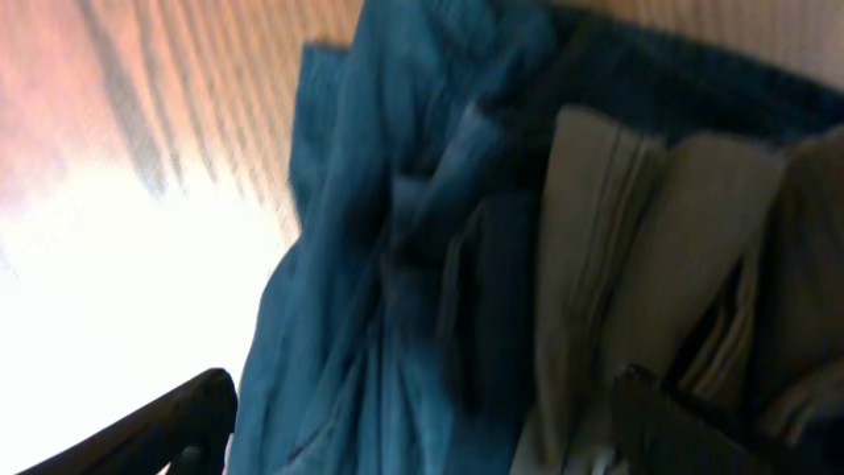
- What planar move lines the claw up with the navy garment at pixel column 429, row 106, no forward motion? (Unit: mm)
- Slide 2 millimeters right and 48 millimeters up.
